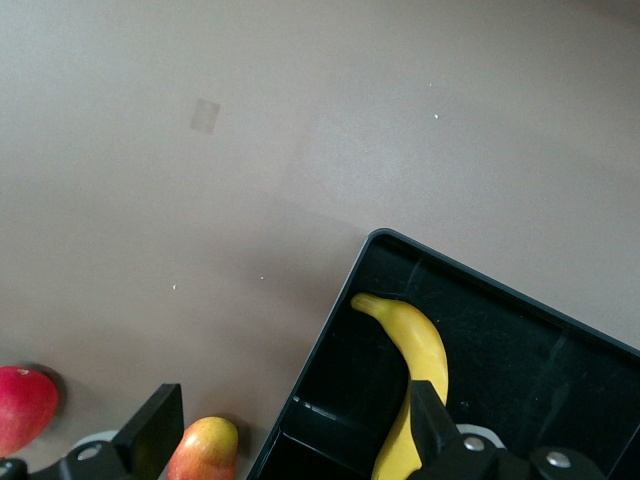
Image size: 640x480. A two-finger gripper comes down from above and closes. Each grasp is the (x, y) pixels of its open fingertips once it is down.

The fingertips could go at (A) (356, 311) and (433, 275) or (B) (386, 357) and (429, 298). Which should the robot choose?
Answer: B

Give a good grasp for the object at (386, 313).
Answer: [[384, 348], [432, 306]]

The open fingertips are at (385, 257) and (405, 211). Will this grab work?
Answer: Yes

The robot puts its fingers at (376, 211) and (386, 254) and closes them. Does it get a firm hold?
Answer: Yes

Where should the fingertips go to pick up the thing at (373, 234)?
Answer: [[361, 217], [380, 261]]

